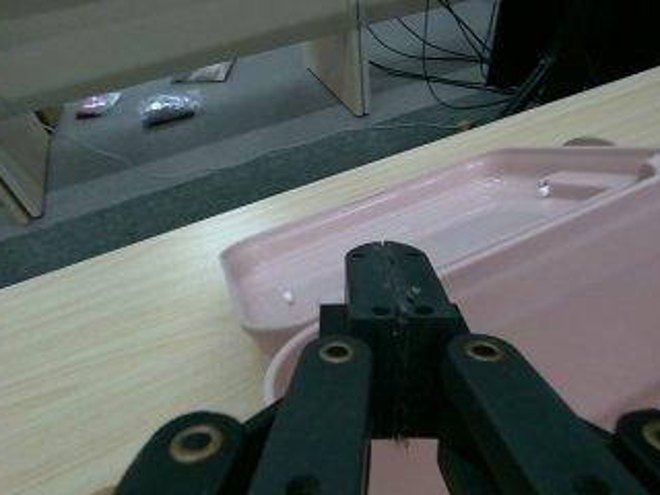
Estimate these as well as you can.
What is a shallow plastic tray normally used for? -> It is normally used for holding or carrying small items.
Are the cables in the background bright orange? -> No, they are mostly black.
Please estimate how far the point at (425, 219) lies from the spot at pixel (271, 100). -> about 169.7 cm
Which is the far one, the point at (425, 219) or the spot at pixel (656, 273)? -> the point at (425, 219)
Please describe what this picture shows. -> A dark gripper with closed jaws is positioned above pink plastic containers on a light wooden table, with cables and plastic-wrapped items on the floor beyond.
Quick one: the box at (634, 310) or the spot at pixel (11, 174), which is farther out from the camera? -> the spot at pixel (11, 174)
